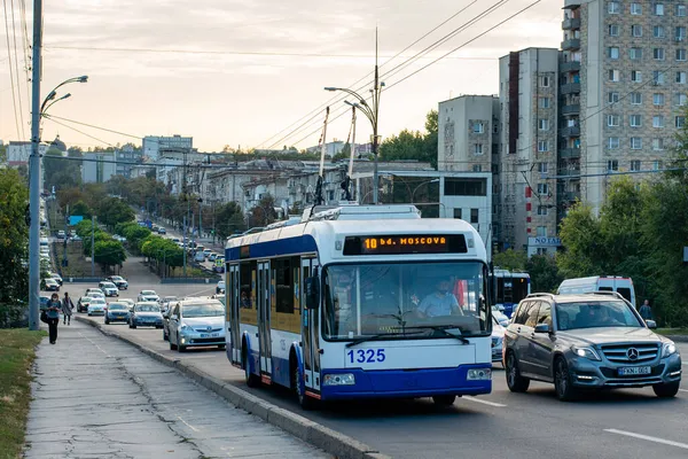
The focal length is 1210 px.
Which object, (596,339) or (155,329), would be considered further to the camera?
(155,329)

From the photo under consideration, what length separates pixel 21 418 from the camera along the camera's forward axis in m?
15.7

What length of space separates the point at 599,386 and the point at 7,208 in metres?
50.6

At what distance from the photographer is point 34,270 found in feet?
146

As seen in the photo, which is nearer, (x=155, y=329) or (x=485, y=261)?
(x=485, y=261)

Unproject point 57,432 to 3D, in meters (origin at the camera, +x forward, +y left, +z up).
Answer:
(14.49, 3.42, -2.42)

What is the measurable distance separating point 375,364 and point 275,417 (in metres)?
1.63

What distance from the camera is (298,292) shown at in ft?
56.9

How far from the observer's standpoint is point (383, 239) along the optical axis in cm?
1608

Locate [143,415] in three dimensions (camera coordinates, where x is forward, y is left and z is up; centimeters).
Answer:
(1655, 273, -255)

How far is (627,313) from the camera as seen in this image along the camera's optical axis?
19.0m

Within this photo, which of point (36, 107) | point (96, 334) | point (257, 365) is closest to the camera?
point (257, 365)

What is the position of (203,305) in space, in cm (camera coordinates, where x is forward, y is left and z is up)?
(3834, 445, -241)

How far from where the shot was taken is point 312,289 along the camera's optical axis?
15.7 metres

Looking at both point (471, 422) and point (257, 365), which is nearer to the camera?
point (471, 422)

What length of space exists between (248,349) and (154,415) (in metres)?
4.99

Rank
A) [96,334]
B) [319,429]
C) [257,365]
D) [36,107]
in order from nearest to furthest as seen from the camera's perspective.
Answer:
[319,429] < [257,365] < [36,107] < [96,334]

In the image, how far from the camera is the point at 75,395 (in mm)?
20266

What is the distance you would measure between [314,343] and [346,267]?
1105mm

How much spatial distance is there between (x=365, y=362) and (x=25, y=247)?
5277 cm

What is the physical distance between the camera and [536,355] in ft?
62.9

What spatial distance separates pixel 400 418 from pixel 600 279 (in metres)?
34.0

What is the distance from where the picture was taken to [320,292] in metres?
15.9
